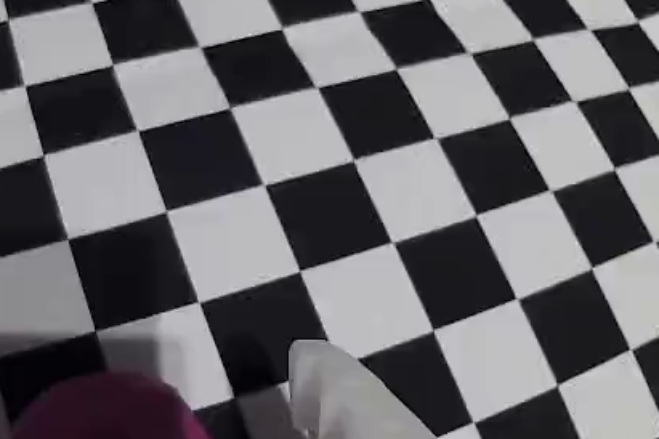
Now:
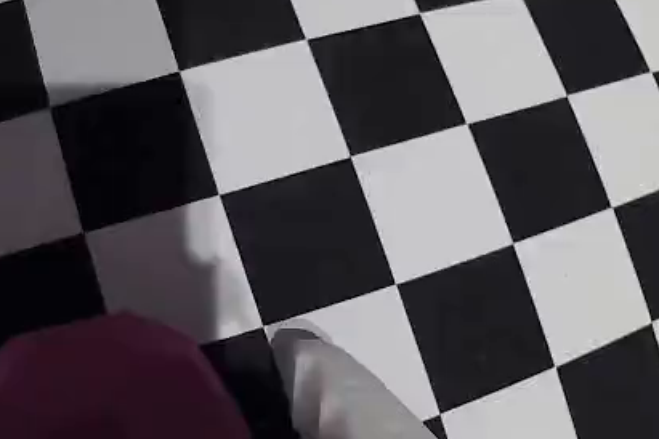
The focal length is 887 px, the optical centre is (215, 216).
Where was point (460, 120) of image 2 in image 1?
[387, 240]
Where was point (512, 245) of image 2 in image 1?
[432, 332]
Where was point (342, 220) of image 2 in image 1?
[294, 318]
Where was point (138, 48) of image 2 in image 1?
[134, 194]
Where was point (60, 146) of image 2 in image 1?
[76, 268]
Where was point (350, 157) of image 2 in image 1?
[300, 272]
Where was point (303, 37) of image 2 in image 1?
[262, 184]
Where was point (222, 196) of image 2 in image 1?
[201, 303]
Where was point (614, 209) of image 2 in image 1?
[519, 300]
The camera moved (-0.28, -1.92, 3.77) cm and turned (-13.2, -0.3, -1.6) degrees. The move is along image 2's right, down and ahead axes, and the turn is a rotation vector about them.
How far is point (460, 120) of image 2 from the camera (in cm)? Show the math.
Same point in image 1: (387, 240)
Lens distortion: too large to triangulate
Depth: about 13.4 cm
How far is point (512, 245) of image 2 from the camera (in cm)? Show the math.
Same point in image 1: (432, 332)
Lens distortion: too large to triangulate
Depth: about 12.8 cm
